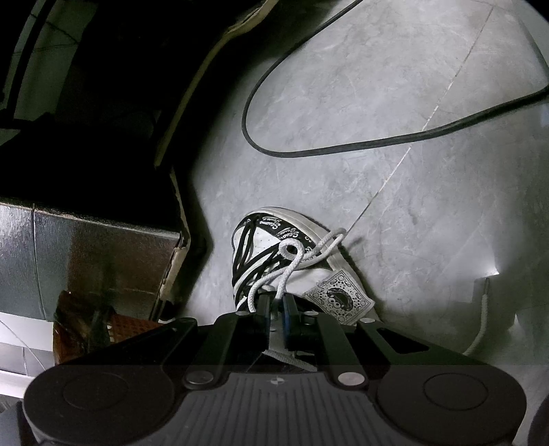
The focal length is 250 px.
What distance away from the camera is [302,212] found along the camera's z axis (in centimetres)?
30.0

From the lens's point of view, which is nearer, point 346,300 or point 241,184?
point 346,300

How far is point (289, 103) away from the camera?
0.357 metres

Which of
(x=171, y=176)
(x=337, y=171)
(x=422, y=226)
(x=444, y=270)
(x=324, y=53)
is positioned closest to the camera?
(x=444, y=270)

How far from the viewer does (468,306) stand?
0.146 m

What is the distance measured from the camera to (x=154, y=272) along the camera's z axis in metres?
0.430

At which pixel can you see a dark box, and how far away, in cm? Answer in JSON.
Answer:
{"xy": [85, 247], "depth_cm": 32.8}

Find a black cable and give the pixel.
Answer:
(309, 152)

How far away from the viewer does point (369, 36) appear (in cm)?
24.6

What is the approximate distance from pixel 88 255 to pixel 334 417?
43.8 cm

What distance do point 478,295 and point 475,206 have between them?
69 millimetres

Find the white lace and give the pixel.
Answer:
(288,271)

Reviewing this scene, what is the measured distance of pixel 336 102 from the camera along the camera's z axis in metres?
0.281

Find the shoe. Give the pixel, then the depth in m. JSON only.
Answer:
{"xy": [329, 271], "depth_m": 0.209}

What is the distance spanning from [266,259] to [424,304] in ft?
0.496

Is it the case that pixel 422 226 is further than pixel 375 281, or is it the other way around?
pixel 375 281

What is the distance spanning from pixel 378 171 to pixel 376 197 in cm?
2.7

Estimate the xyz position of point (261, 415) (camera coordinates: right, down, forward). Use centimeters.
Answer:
(-0.3, 3.6, 4.3)

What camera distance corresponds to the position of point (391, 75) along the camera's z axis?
0.726 feet

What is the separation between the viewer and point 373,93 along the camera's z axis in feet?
0.786

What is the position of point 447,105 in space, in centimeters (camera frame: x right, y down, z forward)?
(16.3, -12.7, 17.2)
